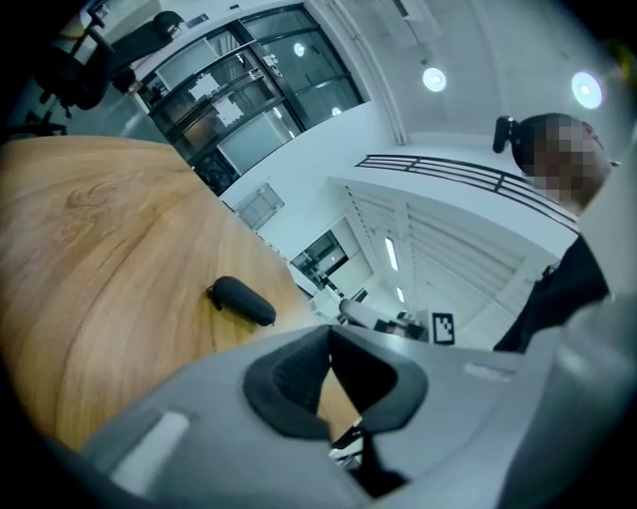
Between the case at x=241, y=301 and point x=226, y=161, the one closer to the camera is the case at x=241, y=301.
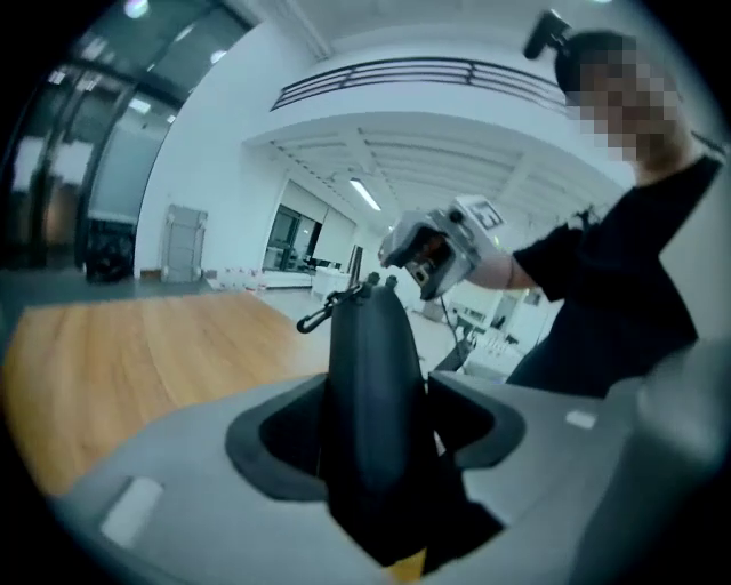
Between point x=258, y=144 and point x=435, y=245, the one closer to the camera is point x=435, y=245.
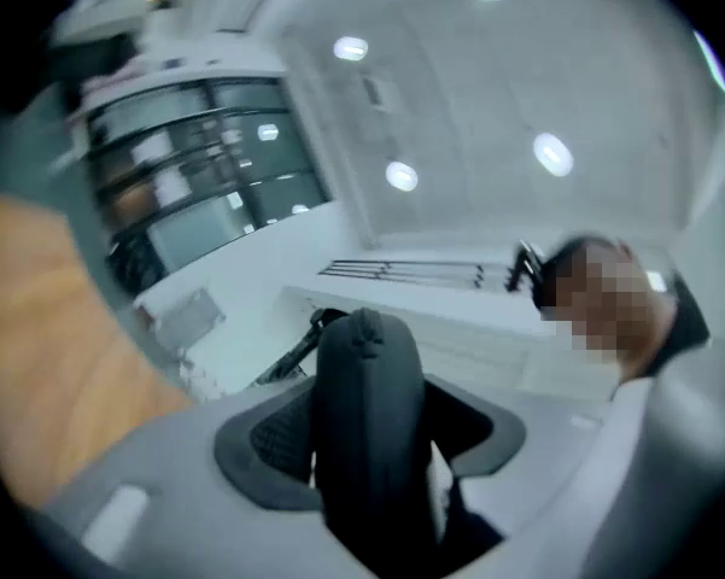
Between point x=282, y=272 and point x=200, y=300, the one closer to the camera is point x=200, y=300.
